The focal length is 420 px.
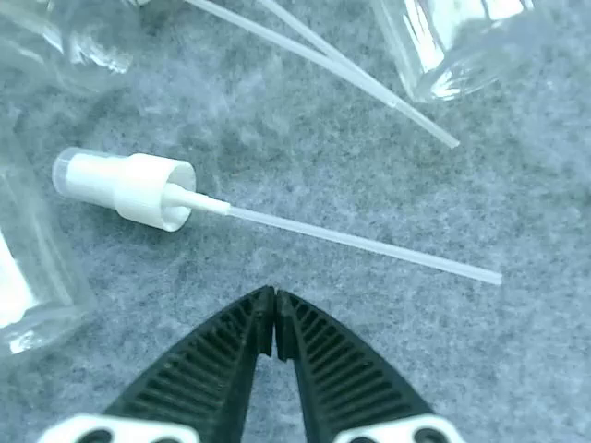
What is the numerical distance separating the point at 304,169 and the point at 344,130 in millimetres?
19

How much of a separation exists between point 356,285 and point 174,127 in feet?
0.28

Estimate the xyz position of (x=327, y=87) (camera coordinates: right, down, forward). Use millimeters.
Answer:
(7, -47, 146)

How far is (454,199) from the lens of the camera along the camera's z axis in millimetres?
137

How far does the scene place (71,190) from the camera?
5.36 inches

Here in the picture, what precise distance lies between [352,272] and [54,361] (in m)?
0.10

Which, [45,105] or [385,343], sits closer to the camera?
[385,343]

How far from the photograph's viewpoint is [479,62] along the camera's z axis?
5.63 inches

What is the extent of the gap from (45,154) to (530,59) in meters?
0.17

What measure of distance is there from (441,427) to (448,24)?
0.428 ft

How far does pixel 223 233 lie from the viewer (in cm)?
14.1

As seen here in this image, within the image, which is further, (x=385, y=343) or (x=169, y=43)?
(x=169, y=43)

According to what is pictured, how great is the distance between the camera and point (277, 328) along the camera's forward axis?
11.7 centimetres

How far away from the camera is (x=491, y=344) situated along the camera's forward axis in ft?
0.42

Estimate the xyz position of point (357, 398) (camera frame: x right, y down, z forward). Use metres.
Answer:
(0.010, 0.036, 0.084)

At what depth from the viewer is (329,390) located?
0.09 meters

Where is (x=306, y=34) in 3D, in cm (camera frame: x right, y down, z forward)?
(0.0, -6.7, 15.0)

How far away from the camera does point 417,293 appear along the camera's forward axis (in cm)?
13.3

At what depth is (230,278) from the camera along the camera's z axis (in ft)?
0.45

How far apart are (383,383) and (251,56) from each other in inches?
4.65
